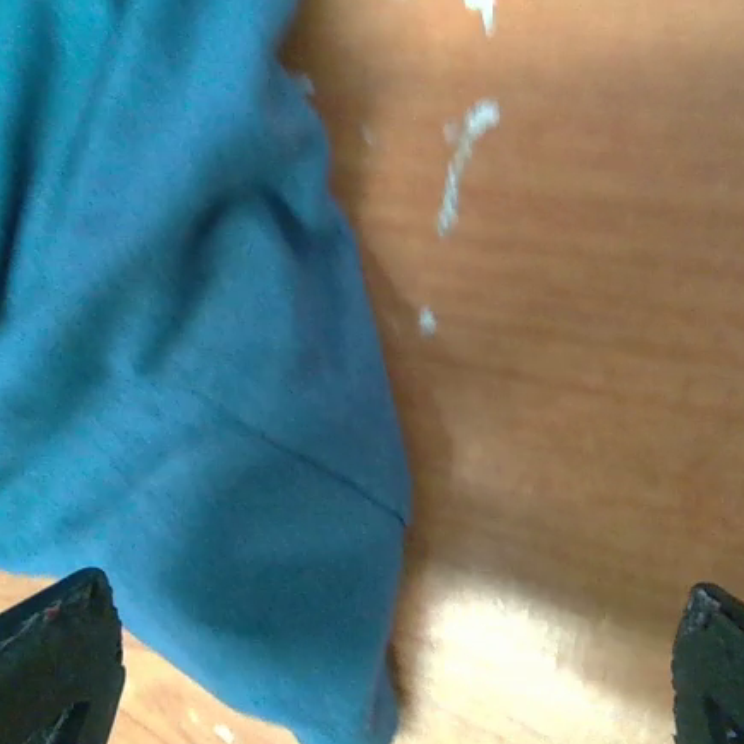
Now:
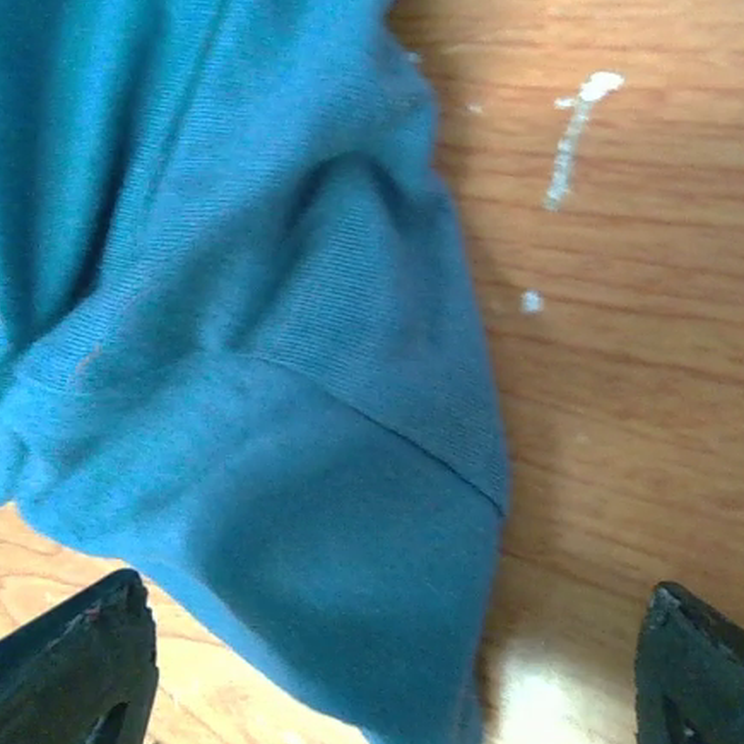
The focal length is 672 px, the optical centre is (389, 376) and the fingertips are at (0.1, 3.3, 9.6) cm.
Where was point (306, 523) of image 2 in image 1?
[220, 542]
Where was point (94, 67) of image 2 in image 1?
out of view
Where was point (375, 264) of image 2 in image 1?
[275, 293]
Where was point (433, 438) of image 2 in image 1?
[337, 460]
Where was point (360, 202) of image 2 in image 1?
[258, 232]
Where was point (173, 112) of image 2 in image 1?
[71, 146]
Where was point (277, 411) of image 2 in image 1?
[190, 435]
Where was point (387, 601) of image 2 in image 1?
[301, 612]
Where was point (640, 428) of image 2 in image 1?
[527, 438]
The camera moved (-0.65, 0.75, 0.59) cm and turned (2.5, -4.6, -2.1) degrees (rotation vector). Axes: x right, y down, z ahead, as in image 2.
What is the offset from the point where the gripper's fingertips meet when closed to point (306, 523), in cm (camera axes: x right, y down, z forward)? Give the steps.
Match in image 1: (220, 542)
Lens distortion: small
Corrected for the turn = (220, 542) rotated by (-2.5, 4.6, 2.1) degrees = (268, 565)
Shift in y = 565 - 523 = 42 px
Pixels from centre = 565 - 376 = 189 px
Depth = (focal length · move down - pixels from centre · move ahead) / shift = (672 · 0.75 - 189 · 0.59) / 42 = (504 - 111.51) / 42 = 392.49 / 42 = 9.3 cm
Right of the camera = (x - centre x) · depth / focal length = (306 - 389) · 9.3 / 672 = -1.1 cm
Down from the camera = (y - centre y) · depth / focal length = (523 - 376) · 9.3 / 672 = 2.0 cm
Offset = (right, down, depth) - fingertips = (-1.1, 2.0, 9.3) - (0.1, 3.3, 9.6) = (-1.2, -1.3, -0.3) cm
Is that point where the fingertips would close? maybe
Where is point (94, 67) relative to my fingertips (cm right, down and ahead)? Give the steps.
Match in image 1: out of view, so can't triangulate
Depth ≈ 10.8 cm
Right of the camera = (x - centre x) · depth / focal length = (94 - 389) · 10.8 / 672 = -4.7 cm
Down from the camera = (y - centre y) · depth / focal length = (67 - 376) · 10.8 / 672 = -5.0 cm
Offset = (right, down, depth) - fingertips = (-4.7, -5.0, 10.8) - (0.1, 3.3, 9.6) = (-4.8, -8.3, 1.2) cm
Is that point where the fingertips would close? no
